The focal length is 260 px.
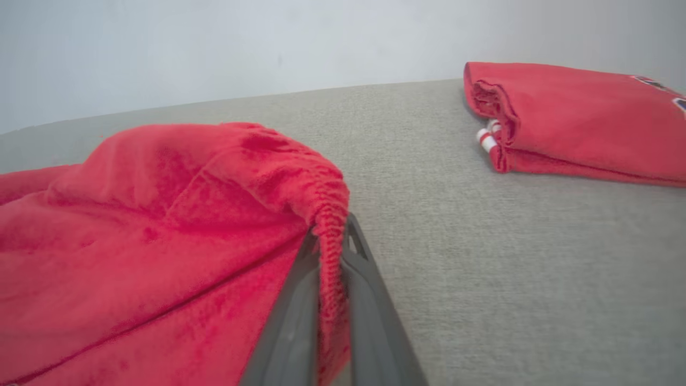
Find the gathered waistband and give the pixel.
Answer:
[328, 235]

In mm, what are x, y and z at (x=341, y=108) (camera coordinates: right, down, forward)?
(-2, -117, 291)

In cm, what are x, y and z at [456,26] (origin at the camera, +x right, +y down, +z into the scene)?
(18.5, -30.7, 42.1)

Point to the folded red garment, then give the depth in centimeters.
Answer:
(579, 124), 16.9 centimeters

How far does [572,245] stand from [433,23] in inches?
16.92

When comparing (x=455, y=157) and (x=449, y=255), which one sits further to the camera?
(x=455, y=157)

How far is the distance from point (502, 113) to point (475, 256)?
0.113 meters

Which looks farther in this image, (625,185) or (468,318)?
(625,185)

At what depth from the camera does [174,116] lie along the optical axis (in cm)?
32.0

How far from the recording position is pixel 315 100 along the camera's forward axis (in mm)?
318

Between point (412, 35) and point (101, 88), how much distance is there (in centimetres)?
63.1

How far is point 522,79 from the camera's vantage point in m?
0.230

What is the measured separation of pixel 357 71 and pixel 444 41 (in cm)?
15.4

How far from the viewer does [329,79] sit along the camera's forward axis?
19.41 inches

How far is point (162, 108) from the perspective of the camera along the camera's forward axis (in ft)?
1.198

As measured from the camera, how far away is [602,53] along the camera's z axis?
42.7cm

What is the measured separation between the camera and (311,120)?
27.2 centimetres

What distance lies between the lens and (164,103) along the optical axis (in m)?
0.544

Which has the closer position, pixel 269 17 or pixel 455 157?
pixel 455 157
